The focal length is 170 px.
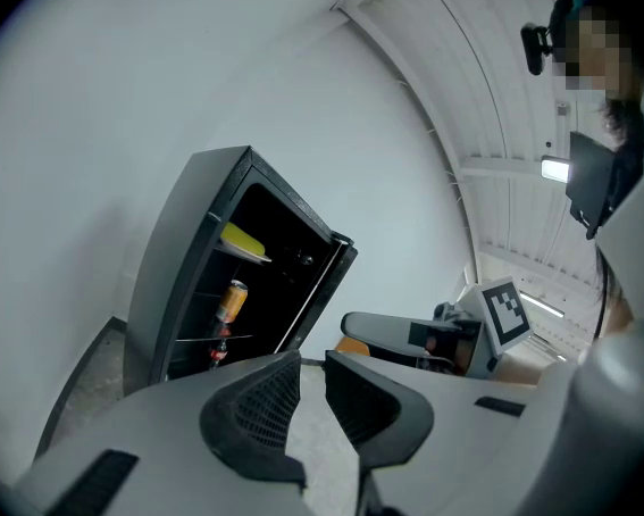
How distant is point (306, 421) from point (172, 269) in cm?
129.1

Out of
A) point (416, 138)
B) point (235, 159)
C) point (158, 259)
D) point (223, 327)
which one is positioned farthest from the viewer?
point (416, 138)

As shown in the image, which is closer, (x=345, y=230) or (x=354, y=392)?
(x=354, y=392)

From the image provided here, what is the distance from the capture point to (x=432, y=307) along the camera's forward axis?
252.6cm

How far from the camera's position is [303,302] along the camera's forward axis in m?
0.498

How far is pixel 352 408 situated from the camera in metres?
0.074

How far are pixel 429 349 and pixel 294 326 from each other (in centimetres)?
42.9

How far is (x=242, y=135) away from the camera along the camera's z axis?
733mm

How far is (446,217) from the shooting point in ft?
6.312

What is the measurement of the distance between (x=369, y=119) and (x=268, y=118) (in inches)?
28.93

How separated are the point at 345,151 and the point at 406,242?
1.042 metres

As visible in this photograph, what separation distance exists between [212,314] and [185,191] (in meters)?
0.471

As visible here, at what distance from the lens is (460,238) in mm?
2336

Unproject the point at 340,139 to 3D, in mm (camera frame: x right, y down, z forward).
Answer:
(124, -771, 994)

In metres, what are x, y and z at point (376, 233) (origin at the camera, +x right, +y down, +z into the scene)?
(0.450, -0.203, 1.385)

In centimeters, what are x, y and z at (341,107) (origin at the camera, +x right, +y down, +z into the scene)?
(13.8, -98.8, 92.4)

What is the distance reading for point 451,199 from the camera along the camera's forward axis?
188.2cm

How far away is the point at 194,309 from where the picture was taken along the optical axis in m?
0.496

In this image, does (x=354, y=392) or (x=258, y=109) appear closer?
(x=354, y=392)

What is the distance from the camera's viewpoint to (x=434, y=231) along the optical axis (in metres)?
1.838

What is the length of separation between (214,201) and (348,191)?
106.6 centimetres

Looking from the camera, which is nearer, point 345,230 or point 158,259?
point 158,259

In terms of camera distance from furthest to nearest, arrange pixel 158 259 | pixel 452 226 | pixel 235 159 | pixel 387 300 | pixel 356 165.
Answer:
pixel 452 226 > pixel 387 300 > pixel 356 165 > pixel 158 259 > pixel 235 159
